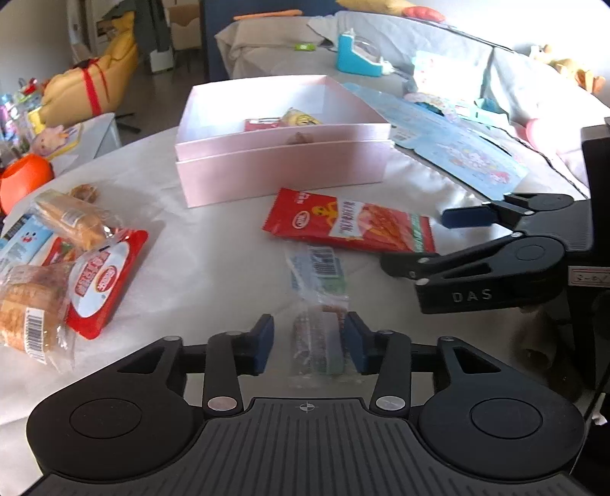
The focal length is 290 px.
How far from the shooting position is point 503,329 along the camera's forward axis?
175 mm

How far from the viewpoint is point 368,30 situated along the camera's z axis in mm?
1160

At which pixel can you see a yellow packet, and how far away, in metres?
(301, 117), 0.295 metres

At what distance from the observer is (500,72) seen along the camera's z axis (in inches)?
26.43

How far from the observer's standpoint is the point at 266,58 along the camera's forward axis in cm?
113.3

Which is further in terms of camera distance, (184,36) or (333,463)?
(184,36)

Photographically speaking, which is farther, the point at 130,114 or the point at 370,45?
the point at 130,114

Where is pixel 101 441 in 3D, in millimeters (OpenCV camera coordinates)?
(-43, 40, 39)

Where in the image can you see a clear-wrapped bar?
[318, 309]

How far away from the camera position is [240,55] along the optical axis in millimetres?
1286

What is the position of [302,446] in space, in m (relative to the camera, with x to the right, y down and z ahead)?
(-0.001, 0.038, 0.047)

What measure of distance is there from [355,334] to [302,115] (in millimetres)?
264

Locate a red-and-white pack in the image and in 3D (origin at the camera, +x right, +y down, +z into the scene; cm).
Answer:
[103, 281], at (-15.0, 2.1, 17.3)

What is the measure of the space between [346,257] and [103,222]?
0.627 ft

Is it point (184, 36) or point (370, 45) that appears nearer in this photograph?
point (370, 45)

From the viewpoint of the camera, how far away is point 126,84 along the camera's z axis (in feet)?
4.321

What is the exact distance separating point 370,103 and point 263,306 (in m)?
0.702

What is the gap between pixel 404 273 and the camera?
190mm

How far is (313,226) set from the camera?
228 millimetres

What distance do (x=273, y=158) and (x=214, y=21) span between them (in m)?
1.764
